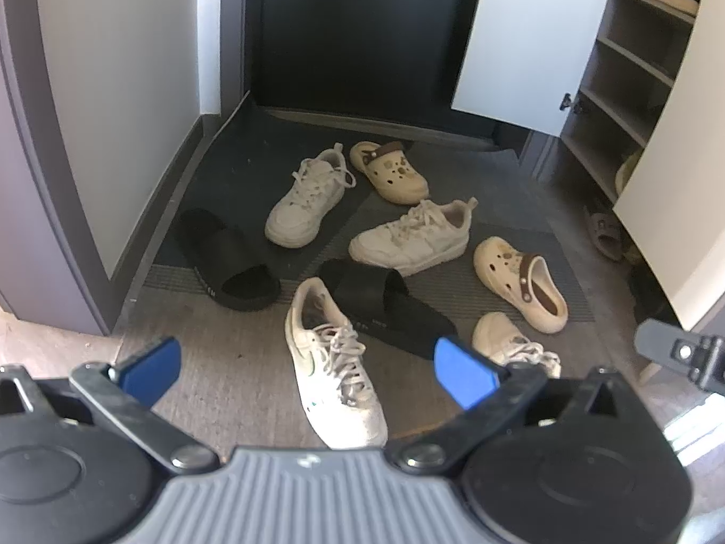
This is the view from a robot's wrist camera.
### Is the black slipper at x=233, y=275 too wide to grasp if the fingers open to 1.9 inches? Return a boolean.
True

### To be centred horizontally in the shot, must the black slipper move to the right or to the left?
right

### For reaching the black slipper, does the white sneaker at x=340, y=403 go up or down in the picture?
up

